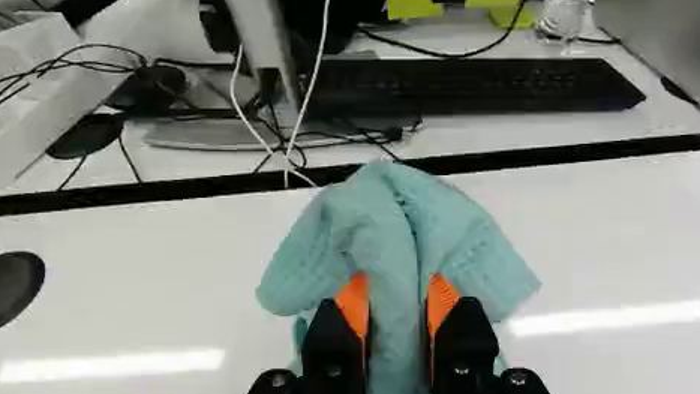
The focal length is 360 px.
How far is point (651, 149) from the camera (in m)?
0.46
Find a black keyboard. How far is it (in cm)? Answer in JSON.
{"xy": [369, 86], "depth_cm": 45.5}
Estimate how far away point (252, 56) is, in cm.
36.4
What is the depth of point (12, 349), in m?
0.28
